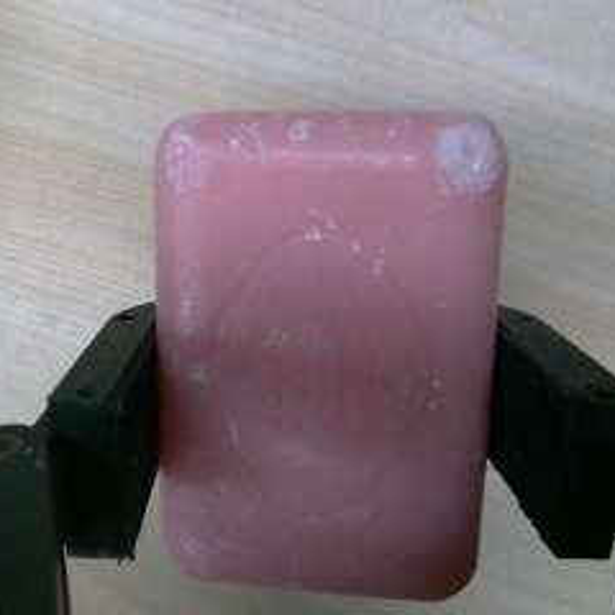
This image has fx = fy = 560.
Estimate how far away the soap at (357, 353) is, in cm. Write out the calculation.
Physical size ≈ 4.7 cm
Edge pixels: (160, 346), (493, 359)
Size in pixels = √((493 − 160)² + (359 − 346)²) = 333 px
Depth = focal length × physical size / size in pixels = 560 × 4.7 / 333 = 7.9 cm
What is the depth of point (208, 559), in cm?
8.4
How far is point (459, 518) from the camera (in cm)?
8.0
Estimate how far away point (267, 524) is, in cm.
8.2
